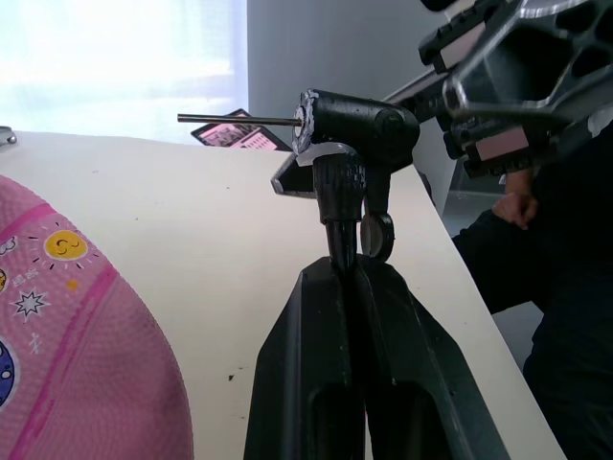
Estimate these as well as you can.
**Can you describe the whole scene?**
A white tabletop stands near a bright window, with a pink textured item decorated with cartoon drawings on the left. Black gripper fingers reach in from the bottom toward a black device with a thin metal rod, and more black equipment hangs at the top right. Part of a person in dark clothes is visible beside the table.

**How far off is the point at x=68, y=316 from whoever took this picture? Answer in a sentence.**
The depth is 0.113 m.

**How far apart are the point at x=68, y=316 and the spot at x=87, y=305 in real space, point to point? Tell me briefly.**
Somewhere around 0.006 m.

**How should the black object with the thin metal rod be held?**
By its thick body, not the rod.

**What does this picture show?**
A black gripper is over a white table, near a black object with a thin metal rod and a pink item with cartoon prints.

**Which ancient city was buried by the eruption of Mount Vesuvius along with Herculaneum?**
Pompeii

